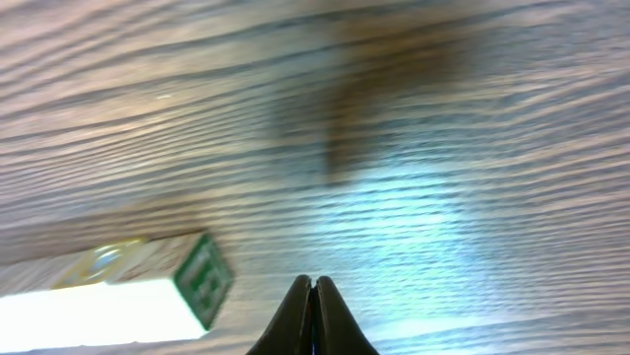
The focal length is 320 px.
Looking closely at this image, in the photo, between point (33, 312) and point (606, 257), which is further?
point (33, 312)

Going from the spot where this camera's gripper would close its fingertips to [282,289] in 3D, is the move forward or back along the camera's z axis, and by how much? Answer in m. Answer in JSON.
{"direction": "forward", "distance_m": 0.048}

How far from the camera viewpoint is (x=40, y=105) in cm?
11.9

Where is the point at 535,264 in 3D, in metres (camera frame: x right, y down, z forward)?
(0.081, 0.032, 0.115)

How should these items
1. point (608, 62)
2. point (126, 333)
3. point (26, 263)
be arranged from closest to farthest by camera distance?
point (608, 62), point (126, 333), point (26, 263)

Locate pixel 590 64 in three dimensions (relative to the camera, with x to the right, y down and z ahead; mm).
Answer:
(73, -29, 84)

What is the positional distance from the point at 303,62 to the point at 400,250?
77mm

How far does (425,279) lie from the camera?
127 mm

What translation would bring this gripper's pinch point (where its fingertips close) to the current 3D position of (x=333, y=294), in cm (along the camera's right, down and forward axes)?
(0.5, -0.6, -1.6)

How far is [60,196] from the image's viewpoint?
14.0 centimetres

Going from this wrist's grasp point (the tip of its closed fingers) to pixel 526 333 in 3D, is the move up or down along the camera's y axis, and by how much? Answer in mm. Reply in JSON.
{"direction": "down", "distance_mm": 31}

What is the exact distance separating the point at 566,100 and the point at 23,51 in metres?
0.17

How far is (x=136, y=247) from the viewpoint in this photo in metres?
0.14

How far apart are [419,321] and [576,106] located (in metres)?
0.10

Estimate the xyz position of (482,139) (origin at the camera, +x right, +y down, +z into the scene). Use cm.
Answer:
(5.2, -1.1, 9.7)

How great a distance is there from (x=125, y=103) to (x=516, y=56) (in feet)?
0.41

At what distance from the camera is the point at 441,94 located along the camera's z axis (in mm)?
93

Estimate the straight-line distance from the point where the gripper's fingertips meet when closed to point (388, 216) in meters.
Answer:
0.04

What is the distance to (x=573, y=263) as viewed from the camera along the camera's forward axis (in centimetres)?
11.2

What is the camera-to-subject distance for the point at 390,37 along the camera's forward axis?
8.9 centimetres

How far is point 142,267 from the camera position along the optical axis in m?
0.12

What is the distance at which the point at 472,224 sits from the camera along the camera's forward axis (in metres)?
0.11

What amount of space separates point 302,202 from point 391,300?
59 millimetres

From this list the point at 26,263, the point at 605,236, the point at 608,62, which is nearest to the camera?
the point at 608,62

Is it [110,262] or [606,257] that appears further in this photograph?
[110,262]

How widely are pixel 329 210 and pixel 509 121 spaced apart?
65 mm

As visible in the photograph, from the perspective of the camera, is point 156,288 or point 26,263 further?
point 26,263
